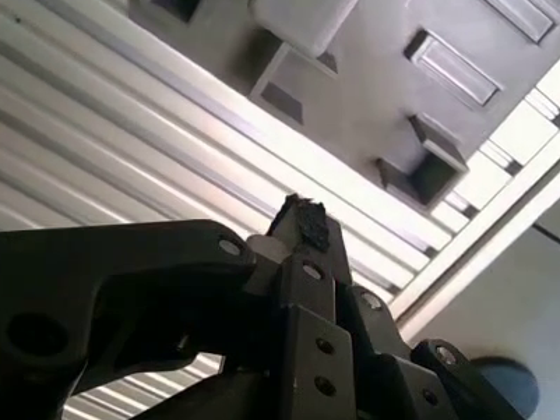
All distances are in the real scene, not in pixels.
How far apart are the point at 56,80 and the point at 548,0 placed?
281 millimetres

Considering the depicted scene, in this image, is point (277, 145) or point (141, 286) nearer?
point (141, 286)

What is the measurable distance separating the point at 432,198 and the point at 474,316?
1212mm

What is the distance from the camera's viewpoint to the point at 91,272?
0.083 meters

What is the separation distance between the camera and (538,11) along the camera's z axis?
0.981 ft

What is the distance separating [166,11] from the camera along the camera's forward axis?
0.908 ft

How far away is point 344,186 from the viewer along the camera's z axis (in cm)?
36.6

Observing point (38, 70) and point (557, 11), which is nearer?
point (557, 11)

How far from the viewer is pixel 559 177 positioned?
35.7 cm

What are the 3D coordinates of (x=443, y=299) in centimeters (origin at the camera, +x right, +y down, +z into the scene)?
(12.1, 6.7, 40.4)

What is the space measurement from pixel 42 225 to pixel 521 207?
327 millimetres

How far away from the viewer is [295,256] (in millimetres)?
120

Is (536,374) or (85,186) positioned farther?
(536,374)

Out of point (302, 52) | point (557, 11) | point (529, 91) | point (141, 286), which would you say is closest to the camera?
point (141, 286)

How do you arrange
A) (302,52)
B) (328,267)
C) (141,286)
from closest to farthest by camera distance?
(141,286), (328,267), (302,52)

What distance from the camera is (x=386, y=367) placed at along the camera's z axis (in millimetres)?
95

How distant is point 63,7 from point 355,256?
23.9cm

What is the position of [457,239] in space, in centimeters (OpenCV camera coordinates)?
(12.4, 2.1, 38.3)

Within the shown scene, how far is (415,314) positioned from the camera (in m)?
0.411

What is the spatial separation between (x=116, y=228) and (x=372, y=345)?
0.051 metres

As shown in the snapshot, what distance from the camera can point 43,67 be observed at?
333mm

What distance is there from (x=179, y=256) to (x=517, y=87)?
28.6cm

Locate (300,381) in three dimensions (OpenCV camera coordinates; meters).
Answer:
(0.003, 0.025, 0.078)
